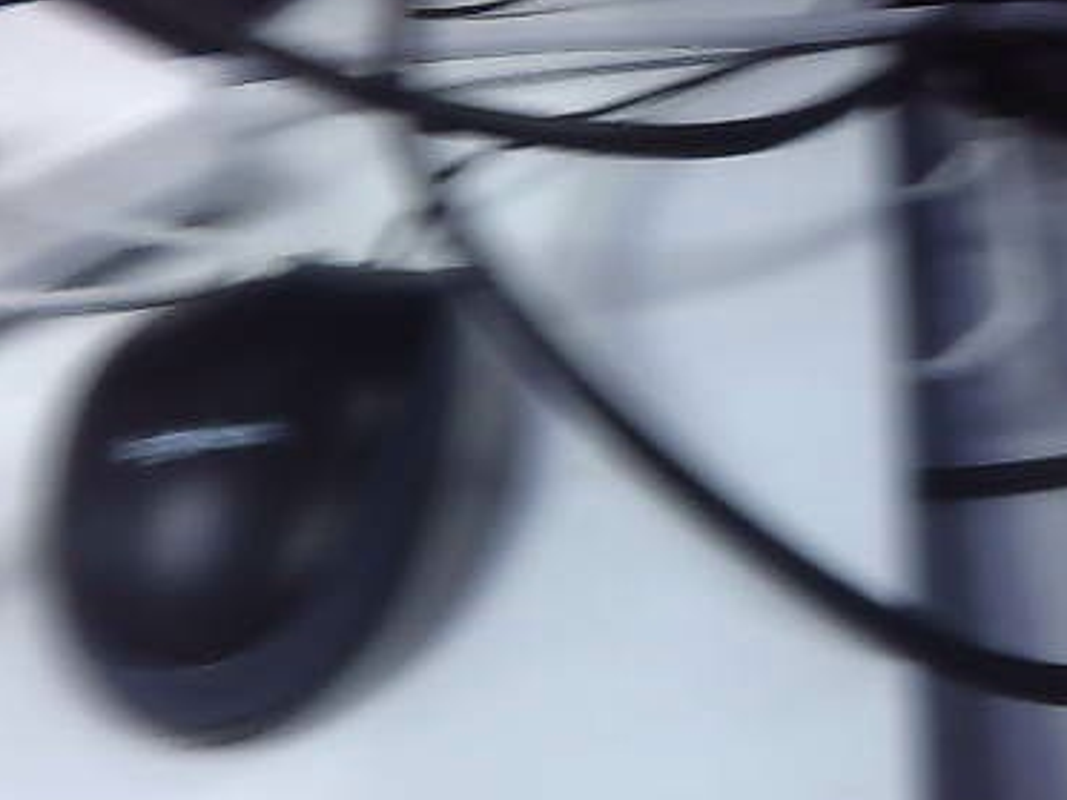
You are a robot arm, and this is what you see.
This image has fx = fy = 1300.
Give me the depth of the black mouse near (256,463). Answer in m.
0.189m

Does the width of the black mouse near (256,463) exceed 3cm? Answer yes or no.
Yes

